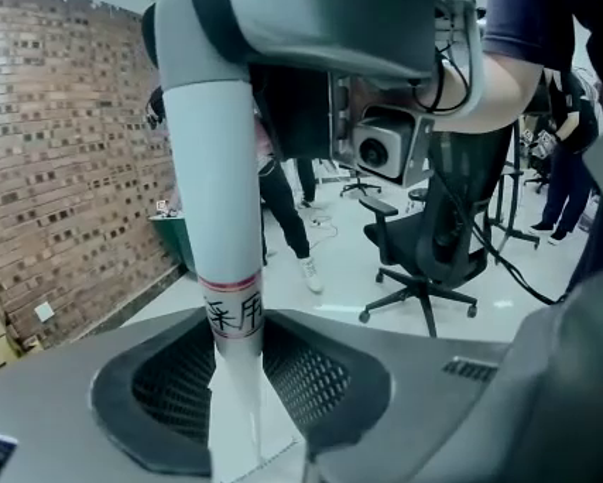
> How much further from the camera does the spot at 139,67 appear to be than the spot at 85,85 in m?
0.360 m
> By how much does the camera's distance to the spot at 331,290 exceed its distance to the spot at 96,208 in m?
0.612 m
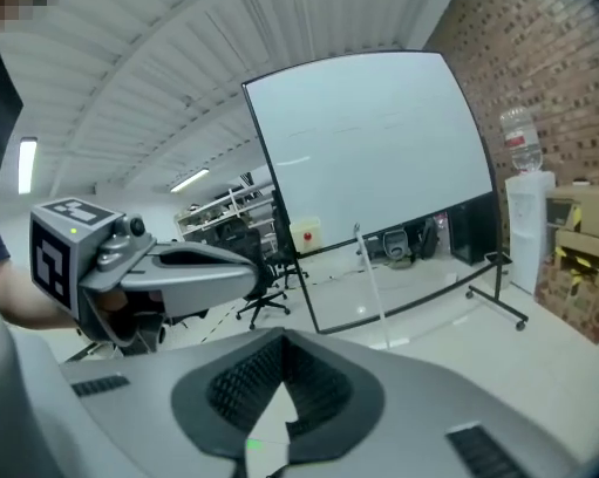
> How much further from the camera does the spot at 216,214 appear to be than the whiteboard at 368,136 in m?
3.401 m
